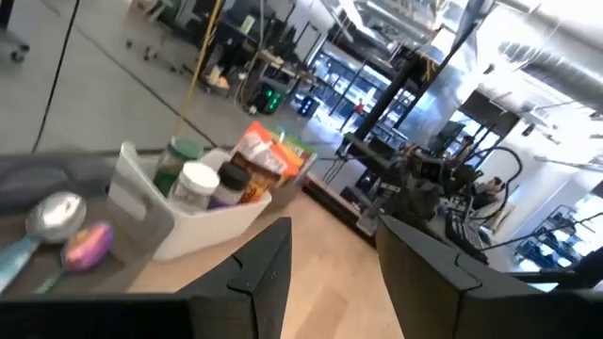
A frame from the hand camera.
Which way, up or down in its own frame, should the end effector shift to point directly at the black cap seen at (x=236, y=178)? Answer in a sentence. In the gripper's frame, pointing straight at the black cap seen at (x=236, y=178) requires the gripper to move down.
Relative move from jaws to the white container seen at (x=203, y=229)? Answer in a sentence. From the current fingertip position, the white container seen at (x=203, y=229) is reached by moving 13.4 centimetres to the left, 13.8 centimetres down and 23.1 centimetres forward.
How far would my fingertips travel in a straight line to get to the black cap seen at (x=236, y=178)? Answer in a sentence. The gap between the jaw tips and the black cap seen at (x=236, y=178) is about 30.4 centimetres.
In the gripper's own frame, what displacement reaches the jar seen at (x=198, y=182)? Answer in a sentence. The hand-frame displacement from the fingertips to the jar seen at (x=198, y=182) is 12.9 centimetres to the left, 7.1 centimetres down and 21.9 centimetres forward.
